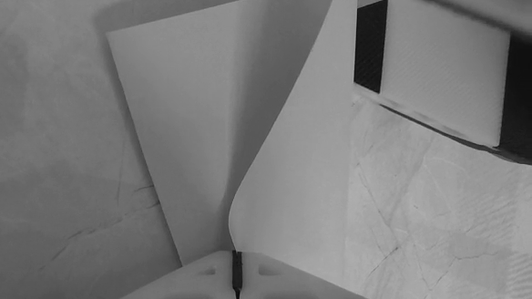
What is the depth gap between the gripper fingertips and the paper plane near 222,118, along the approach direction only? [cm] About 0.9 centimetres
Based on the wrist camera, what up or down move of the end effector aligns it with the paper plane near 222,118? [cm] Up 3.9 centimetres
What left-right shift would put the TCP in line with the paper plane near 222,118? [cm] Left 0.4 centimetres
